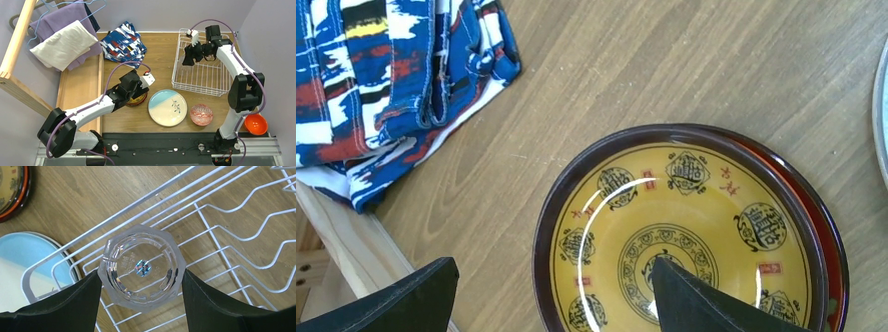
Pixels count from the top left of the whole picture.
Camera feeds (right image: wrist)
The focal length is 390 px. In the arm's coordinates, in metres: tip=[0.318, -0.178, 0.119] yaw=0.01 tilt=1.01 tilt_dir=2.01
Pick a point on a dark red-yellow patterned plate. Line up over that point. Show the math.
Dark red-yellow patterned plate: pixel (678, 205)
Going straight down, the gripper lands at: (639, 252)
Offset right in the picture: about 0.022 m
Offset up in the picture: about 0.026 m
Picture right, in the arm's axes = (cos(yaw), sin(yaw)) = (cos(0.01), sin(0.01)) = (1.000, 0.010)
Picture up, in the arm's axes = (-sin(yaw), cos(yaw)) = (-0.010, 1.000)
Move = offset right * picture right + offset up * picture up = 0.022 * (1.000, 0.010) + 0.026 * (-0.010, 1.000) = (0.022, 0.026) m
Goal = tip + move = (0.318, -0.178) + (0.022, 0.026) = (0.340, -0.152) m
Distance to move = sqrt(0.022^2 + 0.026^2) = 0.034 m
Lined up before moving (within 0.02 m)? 0.034 >= 0.02, so no
